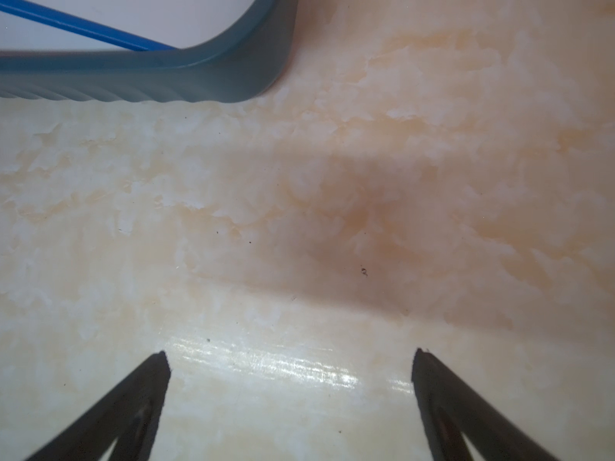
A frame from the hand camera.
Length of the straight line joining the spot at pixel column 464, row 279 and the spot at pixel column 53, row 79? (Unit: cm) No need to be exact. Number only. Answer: 26
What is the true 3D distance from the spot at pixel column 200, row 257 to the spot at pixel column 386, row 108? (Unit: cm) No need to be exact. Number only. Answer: 16
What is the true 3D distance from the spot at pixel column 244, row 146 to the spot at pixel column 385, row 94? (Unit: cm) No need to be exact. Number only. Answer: 10
